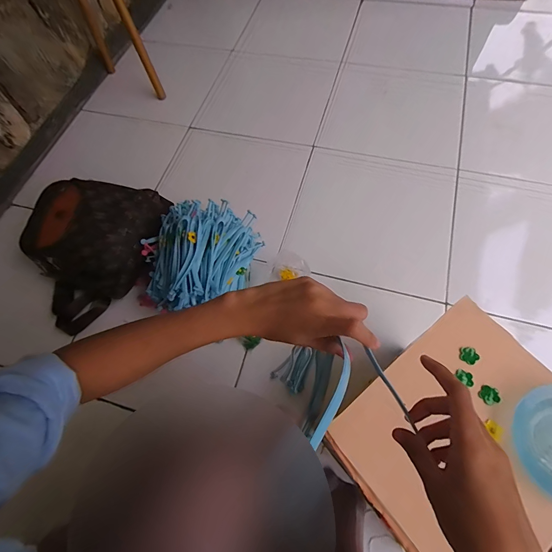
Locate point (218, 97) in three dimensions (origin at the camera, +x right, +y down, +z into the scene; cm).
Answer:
(-18.3, -56.9, 105.0)

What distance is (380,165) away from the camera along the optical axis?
0.962 metres

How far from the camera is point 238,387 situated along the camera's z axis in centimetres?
68.4

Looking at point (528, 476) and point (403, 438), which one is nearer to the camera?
point (403, 438)

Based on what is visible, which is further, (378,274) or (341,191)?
(378,274)

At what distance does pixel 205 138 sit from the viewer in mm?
994

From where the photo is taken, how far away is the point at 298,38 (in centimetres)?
117.7

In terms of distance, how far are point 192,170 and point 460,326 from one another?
0.813 meters

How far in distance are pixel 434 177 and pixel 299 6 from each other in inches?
33.03

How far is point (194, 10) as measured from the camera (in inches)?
49.07

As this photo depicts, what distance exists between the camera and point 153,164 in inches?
44.02

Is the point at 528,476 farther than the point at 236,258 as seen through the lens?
No

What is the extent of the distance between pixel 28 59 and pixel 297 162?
2.523 feet

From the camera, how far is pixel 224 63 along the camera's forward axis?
1.092 metres

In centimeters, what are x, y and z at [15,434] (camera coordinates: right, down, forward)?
(-19.4, 11.8, 24.5)

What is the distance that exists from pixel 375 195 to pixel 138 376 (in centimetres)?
88.0

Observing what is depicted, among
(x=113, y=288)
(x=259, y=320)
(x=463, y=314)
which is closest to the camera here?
(x=259, y=320)

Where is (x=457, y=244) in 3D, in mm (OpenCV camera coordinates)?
(634, -111, 1150)

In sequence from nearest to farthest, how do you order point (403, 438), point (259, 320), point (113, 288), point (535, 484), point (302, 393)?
point (403, 438) < point (259, 320) < point (535, 484) < point (302, 393) < point (113, 288)

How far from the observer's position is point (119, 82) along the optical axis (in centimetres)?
109.6

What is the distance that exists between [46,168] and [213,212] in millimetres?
637

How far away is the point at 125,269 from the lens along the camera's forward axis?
709 millimetres

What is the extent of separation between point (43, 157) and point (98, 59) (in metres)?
0.392
